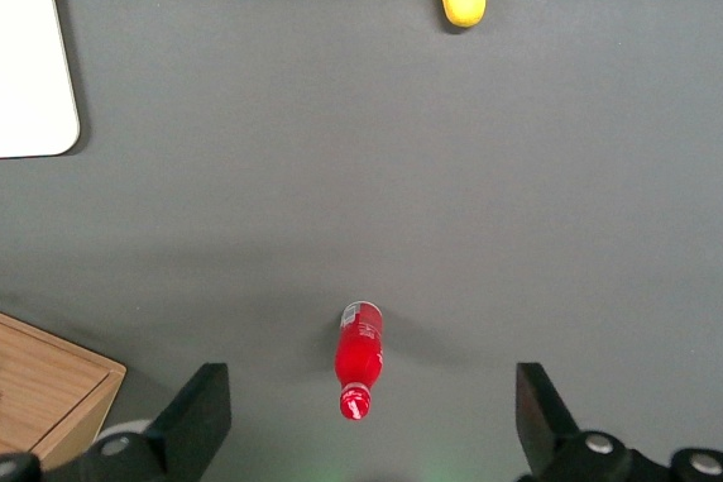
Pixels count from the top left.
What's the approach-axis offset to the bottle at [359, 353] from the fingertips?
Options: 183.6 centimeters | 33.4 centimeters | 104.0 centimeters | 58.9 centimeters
33.4 centimeters

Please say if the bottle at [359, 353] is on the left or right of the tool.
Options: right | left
left

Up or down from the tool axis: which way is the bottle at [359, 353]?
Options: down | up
down

